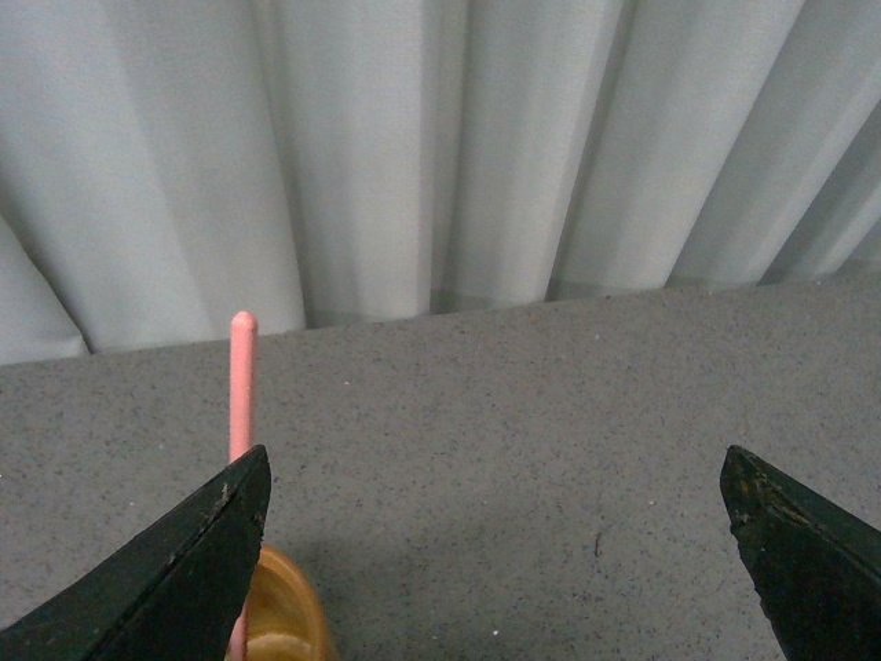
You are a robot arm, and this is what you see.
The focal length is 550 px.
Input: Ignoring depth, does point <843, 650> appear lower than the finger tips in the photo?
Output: yes
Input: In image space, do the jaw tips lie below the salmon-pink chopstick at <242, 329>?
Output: yes
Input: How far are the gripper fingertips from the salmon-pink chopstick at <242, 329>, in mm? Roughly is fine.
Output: 107
